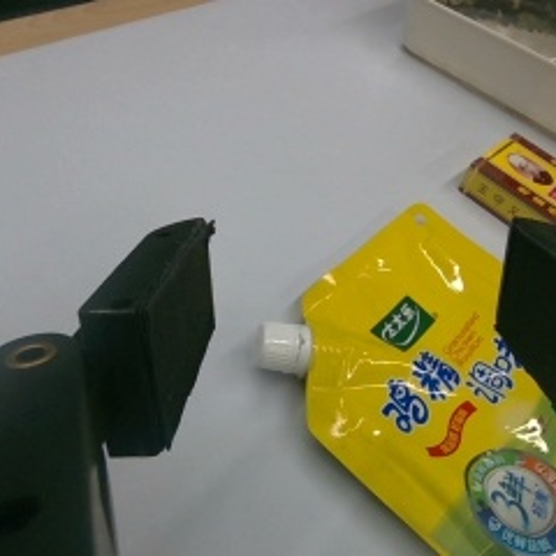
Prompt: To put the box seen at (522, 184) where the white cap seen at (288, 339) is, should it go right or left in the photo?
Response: left

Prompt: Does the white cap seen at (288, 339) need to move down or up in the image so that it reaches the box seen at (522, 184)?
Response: up

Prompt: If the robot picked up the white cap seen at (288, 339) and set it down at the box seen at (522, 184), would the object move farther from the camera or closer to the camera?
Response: farther

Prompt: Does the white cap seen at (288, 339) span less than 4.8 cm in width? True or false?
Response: true

